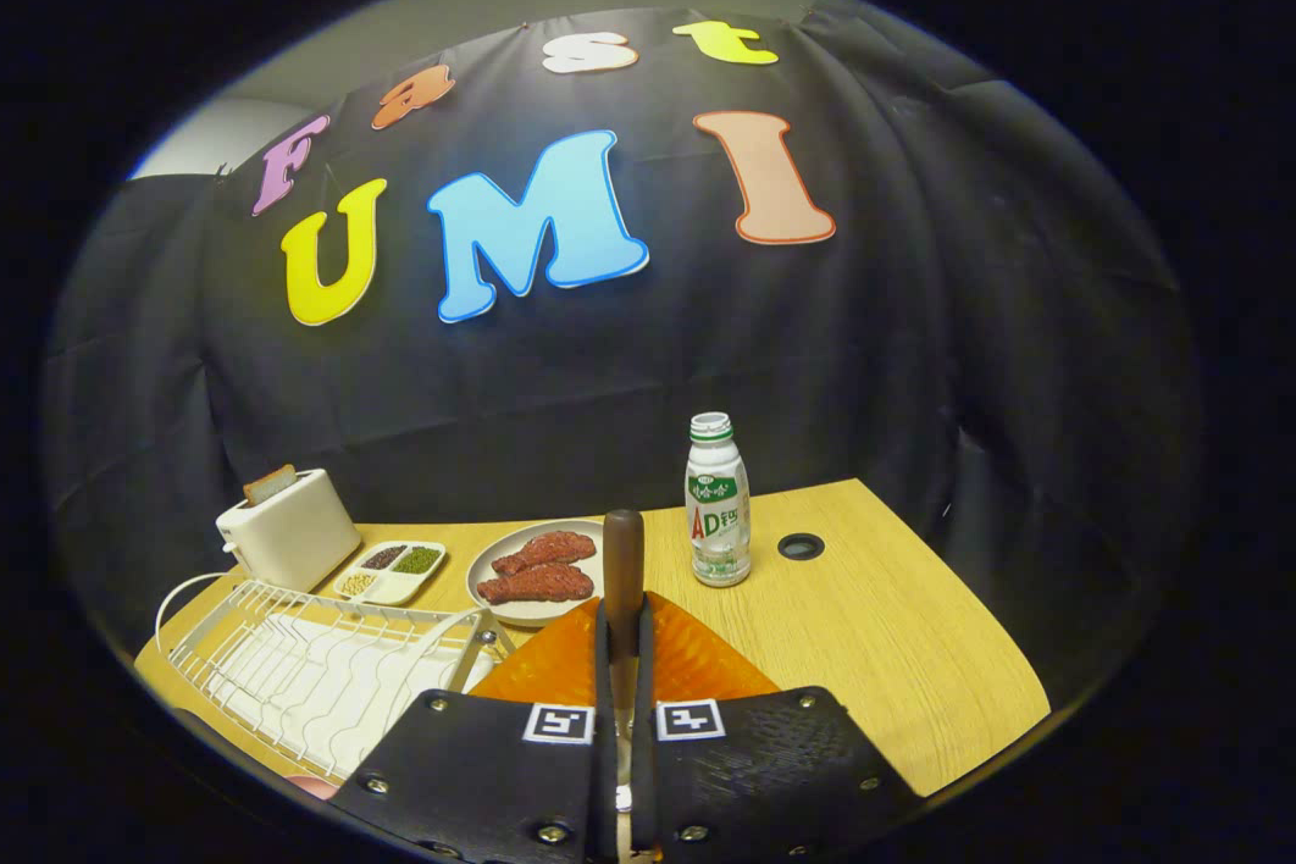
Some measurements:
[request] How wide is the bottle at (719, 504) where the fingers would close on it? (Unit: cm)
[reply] About 6.0 centimeters.
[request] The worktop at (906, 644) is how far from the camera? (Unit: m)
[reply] About 0.228 meters.
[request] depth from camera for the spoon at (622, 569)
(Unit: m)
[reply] About 0.117 meters.
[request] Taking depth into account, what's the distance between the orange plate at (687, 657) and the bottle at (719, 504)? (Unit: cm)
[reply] About 26.0 centimeters.
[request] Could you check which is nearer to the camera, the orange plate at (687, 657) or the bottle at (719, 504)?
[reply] The orange plate.
